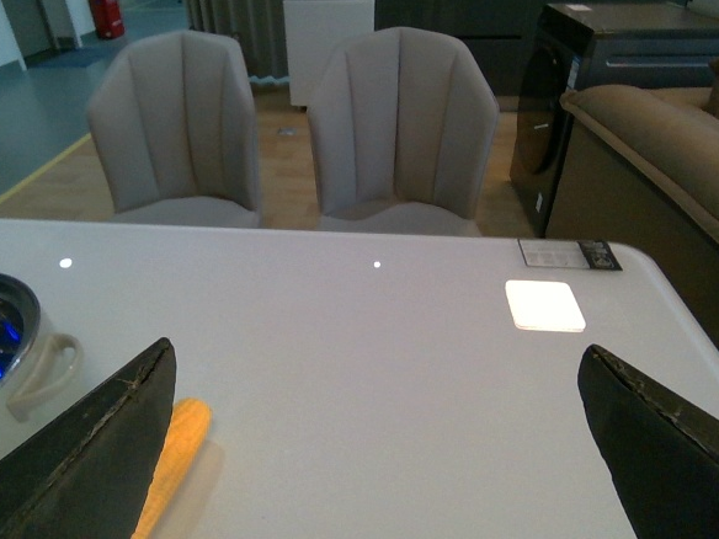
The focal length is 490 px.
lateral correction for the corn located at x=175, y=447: left
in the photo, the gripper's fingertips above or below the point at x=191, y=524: above
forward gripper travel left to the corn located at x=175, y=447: 0.203 m
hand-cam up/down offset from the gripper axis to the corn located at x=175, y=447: down by 0.290 m
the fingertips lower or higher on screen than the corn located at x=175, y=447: higher
